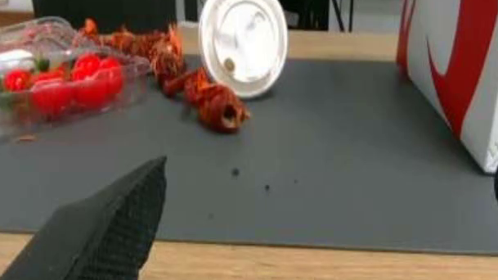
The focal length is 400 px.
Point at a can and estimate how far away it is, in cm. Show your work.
Location: (244, 34)
Edge pixels: (199, 38), (287, 38)
Apparent span = 287 − 199 = 88 px
Physical span ≈ 8.9 cm
Depth = focal length × physical span ÷ apparent span = 400 × 8.9 ÷ 88 = 40.5 cm
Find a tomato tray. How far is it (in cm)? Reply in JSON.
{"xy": [15, 83], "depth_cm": 33.4}
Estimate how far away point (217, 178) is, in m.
0.28
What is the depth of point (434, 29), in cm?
37.5
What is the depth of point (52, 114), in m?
0.34
